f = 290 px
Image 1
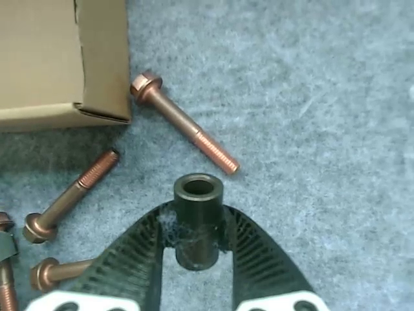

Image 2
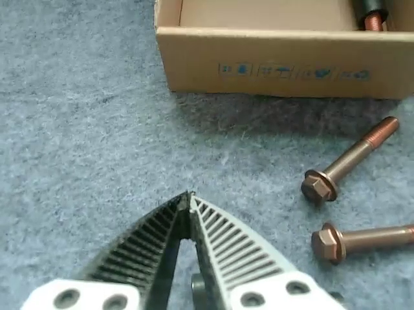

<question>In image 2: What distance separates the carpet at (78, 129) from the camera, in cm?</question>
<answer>From the lens, the carpet at (78, 129) is about 18.5 centimeters away.</answer>
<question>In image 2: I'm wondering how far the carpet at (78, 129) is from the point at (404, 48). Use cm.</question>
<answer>The segment joining the point at (404, 48) and the carpet at (78, 129) has a length of 18.7 centimeters.</answer>
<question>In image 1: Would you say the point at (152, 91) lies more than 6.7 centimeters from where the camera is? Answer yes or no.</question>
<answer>yes</answer>
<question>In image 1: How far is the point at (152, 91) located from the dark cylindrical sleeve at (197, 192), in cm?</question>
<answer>From the point at (152, 91) to the dark cylindrical sleeve at (197, 192) it is 7.7 centimeters.</answer>
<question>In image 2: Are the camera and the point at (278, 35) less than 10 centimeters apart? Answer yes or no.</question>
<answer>no</answer>
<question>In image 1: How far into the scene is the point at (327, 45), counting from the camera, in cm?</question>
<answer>The point at (327, 45) has a depth from the camera of 15.4 centimeters.</answer>
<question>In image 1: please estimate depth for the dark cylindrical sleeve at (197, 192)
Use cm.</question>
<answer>The distance from the camera to the dark cylindrical sleeve at (197, 192) comes out to 10.8 centimeters.</answer>
